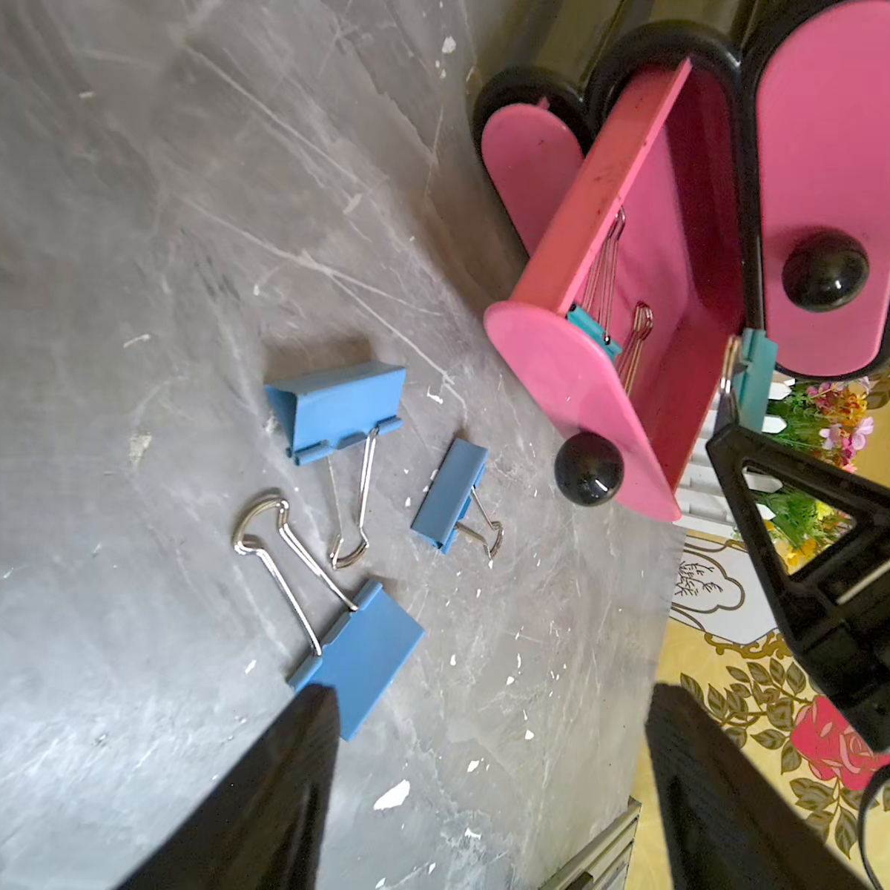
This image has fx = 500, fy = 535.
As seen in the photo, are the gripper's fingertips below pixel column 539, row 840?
Nope.

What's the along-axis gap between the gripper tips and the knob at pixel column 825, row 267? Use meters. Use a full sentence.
Ignoring sideways offset, the knob at pixel column 825, row 267 is ahead of the fingertips along the tool axis by 0.155 m.

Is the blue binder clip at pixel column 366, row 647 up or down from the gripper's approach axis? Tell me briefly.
It's down in the gripper's frame.

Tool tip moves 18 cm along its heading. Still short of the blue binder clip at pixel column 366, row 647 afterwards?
nope

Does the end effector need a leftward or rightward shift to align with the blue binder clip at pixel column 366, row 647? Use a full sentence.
With the gripper as reference, the blue binder clip at pixel column 366, row 647 sits to the left.

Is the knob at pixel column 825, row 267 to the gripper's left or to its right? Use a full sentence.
Relative to the end effector, the knob at pixel column 825, row 267 falls on the right.

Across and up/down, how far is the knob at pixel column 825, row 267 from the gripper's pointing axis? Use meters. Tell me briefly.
It's 0.145 m to the right and 0.051 m up.

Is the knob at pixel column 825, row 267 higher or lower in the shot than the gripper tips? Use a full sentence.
In the shot, the knob at pixel column 825, row 267 appears higher than the gripper tips.

